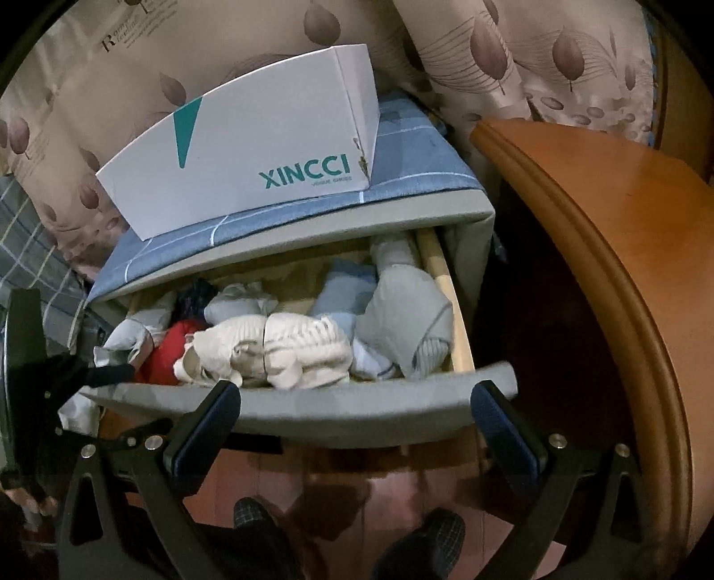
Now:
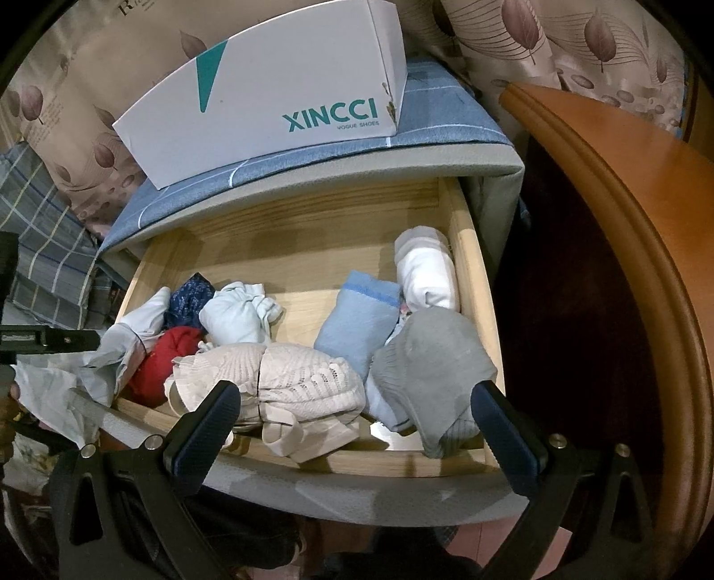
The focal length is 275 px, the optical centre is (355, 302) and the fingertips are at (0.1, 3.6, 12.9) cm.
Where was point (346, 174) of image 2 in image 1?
[322, 233]
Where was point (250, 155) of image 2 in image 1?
[229, 210]
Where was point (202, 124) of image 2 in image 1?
[181, 179]
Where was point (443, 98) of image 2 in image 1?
[415, 142]
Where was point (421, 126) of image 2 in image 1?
[393, 177]
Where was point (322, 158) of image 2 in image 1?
[298, 217]
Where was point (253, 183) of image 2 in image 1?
[233, 242]
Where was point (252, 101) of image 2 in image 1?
[229, 159]
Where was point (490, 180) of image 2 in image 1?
[462, 226]
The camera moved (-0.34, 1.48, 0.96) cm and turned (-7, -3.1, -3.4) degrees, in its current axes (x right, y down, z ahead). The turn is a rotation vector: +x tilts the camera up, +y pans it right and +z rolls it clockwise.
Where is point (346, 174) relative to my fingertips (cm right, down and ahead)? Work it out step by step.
Match in image 1: (322, 233)
Lens distortion: too large to triangulate
Depth ≈ 17.2 cm
Right of the camera ≈ -0.6 cm
Down from the camera ≈ -8.7 cm
From the fingertips = (right, down, depth) - fingertips = (-0.6, -8.7, 17.2) - (0.1, 3.6, 12.9) = (-0.7, -12.3, 4.3) cm
Would closing now pinch that exact spot? no
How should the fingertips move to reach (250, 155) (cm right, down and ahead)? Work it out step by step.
Match in image 1: (229, 210)
Lens distortion: too large to triangulate
Depth ≈ 20.8 cm
Right of the camera ≈ -9.5 cm
Down from the camera ≈ -13.2 cm
From the fingertips = (right, down, depth) - fingertips = (-9.5, -13.2, 20.8) - (0.1, 3.6, 12.9) = (-9.6, -16.8, 7.9) cm
Would closing now pinch that exact spot? no
